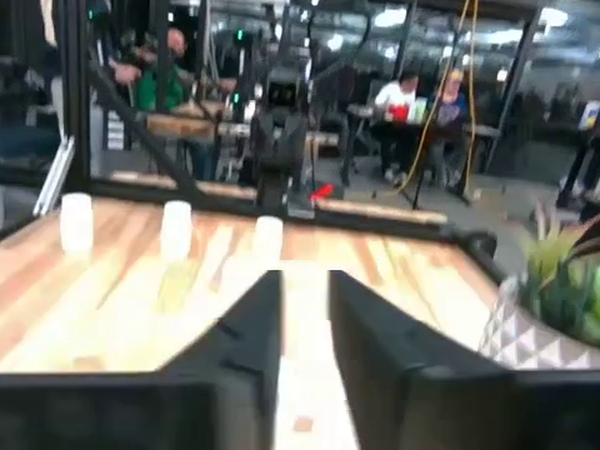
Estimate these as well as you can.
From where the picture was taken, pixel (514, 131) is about 386 cm away.
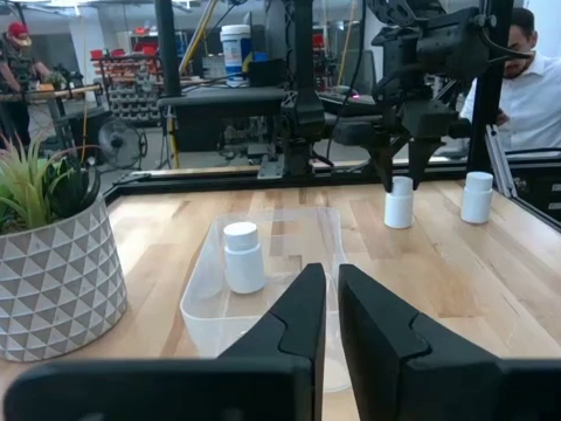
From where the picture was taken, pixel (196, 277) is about 39 cm away.
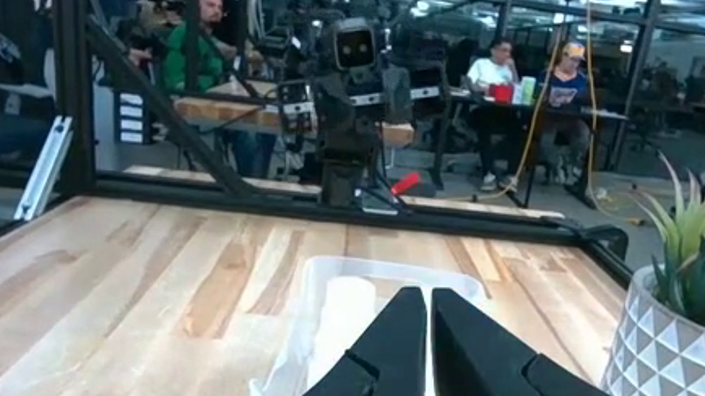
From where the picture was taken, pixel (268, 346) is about 44 cm away.
